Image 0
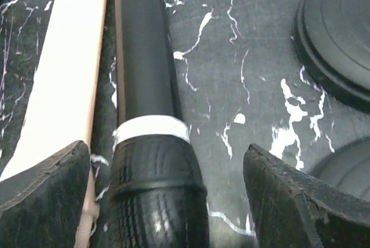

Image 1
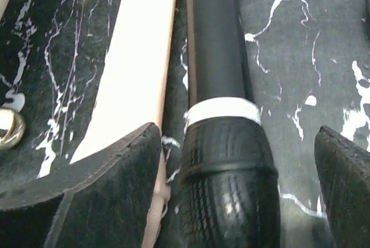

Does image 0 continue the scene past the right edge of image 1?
yes
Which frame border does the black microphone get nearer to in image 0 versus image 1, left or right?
left
